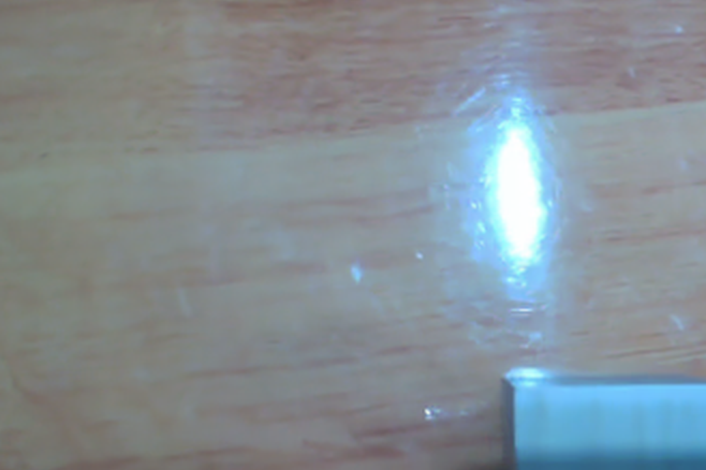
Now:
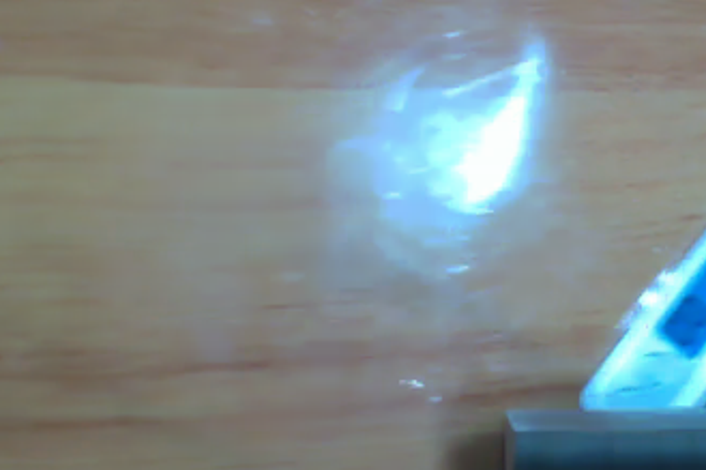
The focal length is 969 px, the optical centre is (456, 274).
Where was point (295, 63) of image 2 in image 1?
out of view
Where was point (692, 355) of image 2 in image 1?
out of view
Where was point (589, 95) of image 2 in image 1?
out of view
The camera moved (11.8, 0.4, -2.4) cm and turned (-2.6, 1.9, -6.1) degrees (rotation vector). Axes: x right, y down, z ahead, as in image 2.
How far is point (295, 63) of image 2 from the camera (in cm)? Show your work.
Match in image 1: out of view, so can't triangulate
Estimated depth ≈ 29.1 cm
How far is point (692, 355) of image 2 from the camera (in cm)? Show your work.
Match in image 1: out of view, so can't triangulate
Estimated depth ≈ 27.8 cm
